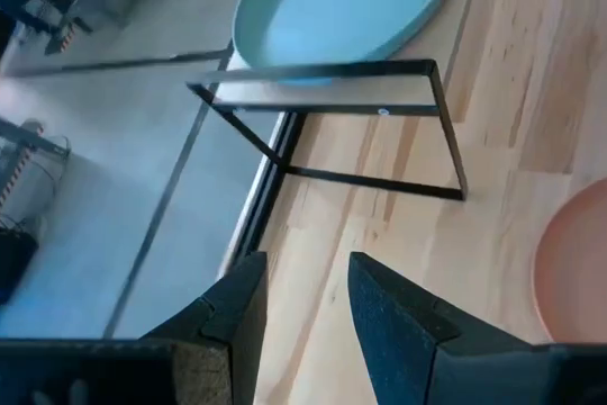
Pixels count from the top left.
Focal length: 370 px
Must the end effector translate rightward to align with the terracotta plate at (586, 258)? yes
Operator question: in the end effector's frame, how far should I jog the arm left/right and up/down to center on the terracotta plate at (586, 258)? right 220 millimeters and down 74 millimeters
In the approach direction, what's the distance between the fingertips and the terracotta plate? 146 millimeters
